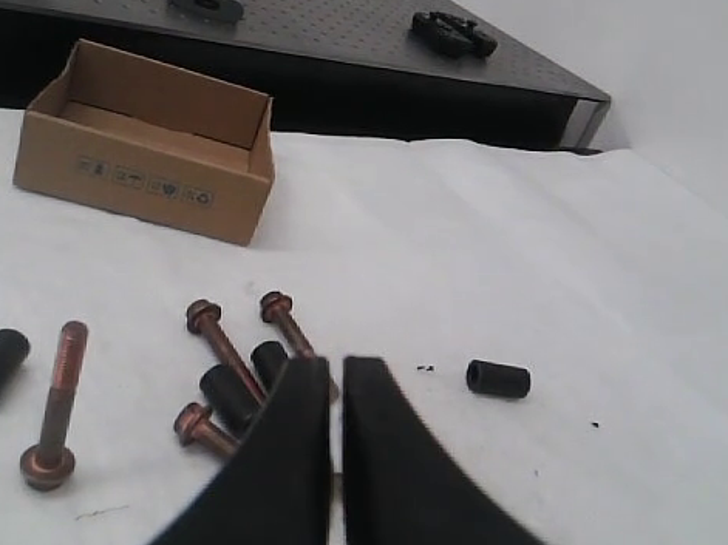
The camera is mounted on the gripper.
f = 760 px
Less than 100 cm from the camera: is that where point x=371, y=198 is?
Yes.
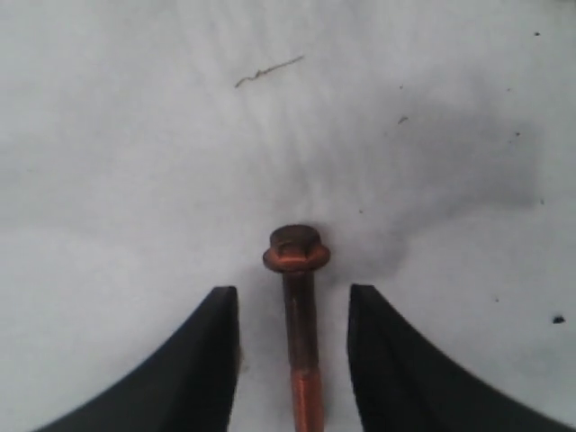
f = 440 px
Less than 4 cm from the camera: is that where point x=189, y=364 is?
No.
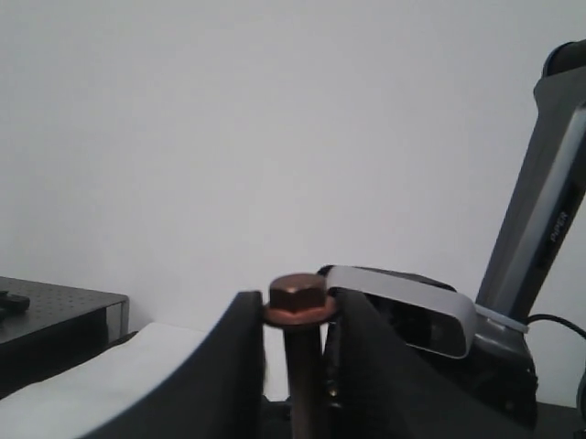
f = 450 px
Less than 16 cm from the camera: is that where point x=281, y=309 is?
Yes.
